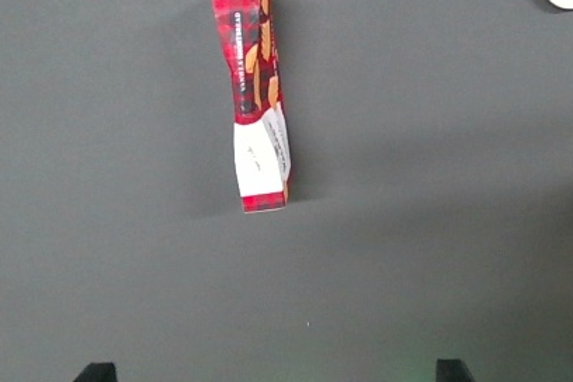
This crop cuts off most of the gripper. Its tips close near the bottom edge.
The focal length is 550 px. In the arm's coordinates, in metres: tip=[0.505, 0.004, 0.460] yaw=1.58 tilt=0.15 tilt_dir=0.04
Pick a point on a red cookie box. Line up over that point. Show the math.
Red cookie box: at (254, 99)
Where the gripper would land: (296, 106)
Gap right in the picture ≈ -0.036 m
Gap up in the picture ≈ 0.025 m
Picture right, in the arm's axes = (cos(yaw), sin(yaw)) = (cos(1.58), sin(1.58)) = (-0.009, 1.000)
Picture up, in the arm's axes = (-sin(yaw), cos(yaw)) = (-1.000, -0.009)
Move = gap right × picture right + gap up × picture up = -0.036 × (-0.009, 1.000) + 0.025 × (-1.000, -0.009) = (-0.025, -0.036) m
Target = tip + move = (0.505, 0.004) + (-0.025, -0.036) = (0.480, -0.032) m
Length of the move = √((-0.025)² + (-0.036)²) = 0.044 m
Lined up already (within 0.02 m)? 0.044 ≥ 0.02, so no
